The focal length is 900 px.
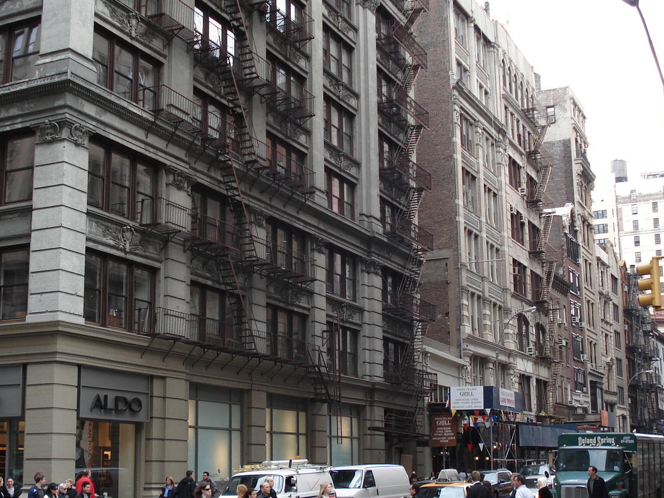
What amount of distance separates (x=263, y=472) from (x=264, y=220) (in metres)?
12.8

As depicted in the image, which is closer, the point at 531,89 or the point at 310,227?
the point at 310,227

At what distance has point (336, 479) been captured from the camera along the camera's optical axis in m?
29.0

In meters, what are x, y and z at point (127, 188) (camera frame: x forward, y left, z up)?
(29.08, 6.57, 1.93)

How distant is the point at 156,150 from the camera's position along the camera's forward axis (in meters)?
30.0

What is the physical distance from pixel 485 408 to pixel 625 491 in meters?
19.9

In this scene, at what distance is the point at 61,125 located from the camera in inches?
1037

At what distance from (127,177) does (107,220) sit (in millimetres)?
2073

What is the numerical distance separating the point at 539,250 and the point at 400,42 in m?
27.5

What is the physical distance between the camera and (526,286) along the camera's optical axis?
6917cm

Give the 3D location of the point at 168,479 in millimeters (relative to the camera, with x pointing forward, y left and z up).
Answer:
(26876, 4911, -6910)

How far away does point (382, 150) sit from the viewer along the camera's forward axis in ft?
160

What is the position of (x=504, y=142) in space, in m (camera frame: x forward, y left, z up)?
(68.00, -12.85, 7.96)

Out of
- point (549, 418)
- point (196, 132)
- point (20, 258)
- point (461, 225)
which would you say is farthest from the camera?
point (549, 418)

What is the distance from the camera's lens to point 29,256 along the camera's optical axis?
85.6 feet

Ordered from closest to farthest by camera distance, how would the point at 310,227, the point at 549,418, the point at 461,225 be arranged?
the point at 310,227, the point at 461,225, the point at 549,418

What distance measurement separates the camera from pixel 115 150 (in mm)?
28782

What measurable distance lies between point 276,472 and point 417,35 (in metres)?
42.3

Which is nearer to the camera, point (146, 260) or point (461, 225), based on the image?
point (146, 260)

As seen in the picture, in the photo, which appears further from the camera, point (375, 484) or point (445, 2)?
point (445, 2)

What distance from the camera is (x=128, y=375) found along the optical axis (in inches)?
1096

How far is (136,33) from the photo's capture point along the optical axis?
30.1 metres

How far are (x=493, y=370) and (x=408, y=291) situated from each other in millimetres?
14416
